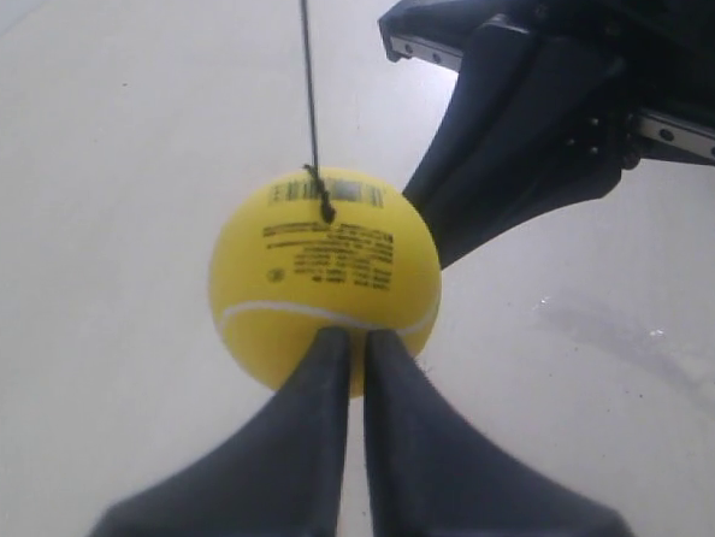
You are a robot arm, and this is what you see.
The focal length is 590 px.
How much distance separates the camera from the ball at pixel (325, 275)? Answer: Estimated at 125 millimetres.
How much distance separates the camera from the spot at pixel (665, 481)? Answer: Estimated at 282 millimetres.
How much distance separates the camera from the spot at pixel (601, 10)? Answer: Estimated at 158 millimetres.
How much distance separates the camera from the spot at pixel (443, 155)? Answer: Estimated at 165 millimetres.
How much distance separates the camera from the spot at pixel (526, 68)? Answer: Estimated at 163 millimetres.
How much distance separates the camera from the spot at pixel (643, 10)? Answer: Estimated at 157 millimetres.
